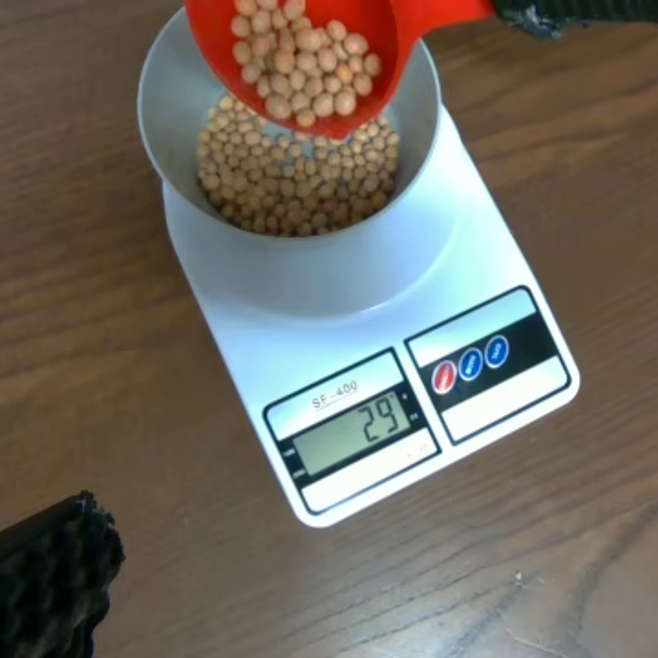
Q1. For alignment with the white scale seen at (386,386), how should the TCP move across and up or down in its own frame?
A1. 0.5 cm to the left / 7.5 cm down

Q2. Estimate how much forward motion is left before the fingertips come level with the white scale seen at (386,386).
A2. 17.0 cm

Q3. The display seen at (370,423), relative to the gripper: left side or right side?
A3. Left

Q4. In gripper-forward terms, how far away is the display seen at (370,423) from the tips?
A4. 16.0 cm

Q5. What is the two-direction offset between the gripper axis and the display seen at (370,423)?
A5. 1.2 cm to the left / 9.0 cm down

